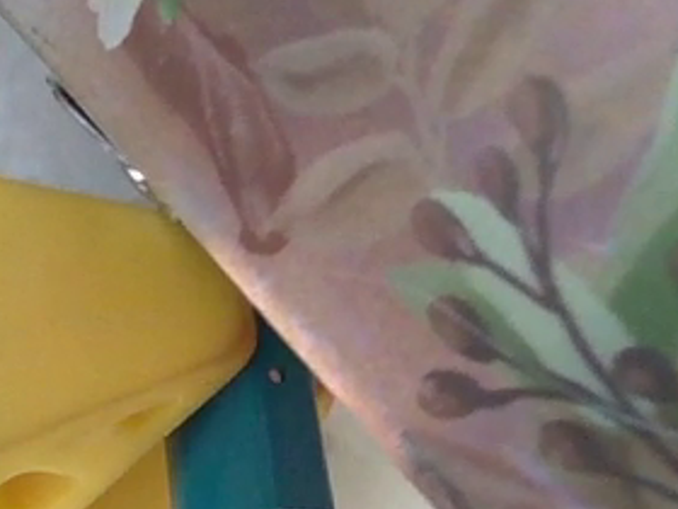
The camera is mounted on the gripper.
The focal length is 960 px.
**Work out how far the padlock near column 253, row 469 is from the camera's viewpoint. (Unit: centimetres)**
~9.8 cm

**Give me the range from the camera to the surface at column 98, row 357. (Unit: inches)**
~3.3 in

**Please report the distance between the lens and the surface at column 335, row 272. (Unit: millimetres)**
~77 mm

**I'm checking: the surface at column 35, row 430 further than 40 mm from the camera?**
Yes

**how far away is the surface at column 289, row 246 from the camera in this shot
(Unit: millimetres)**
~79 mm

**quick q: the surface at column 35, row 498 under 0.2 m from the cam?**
Yes

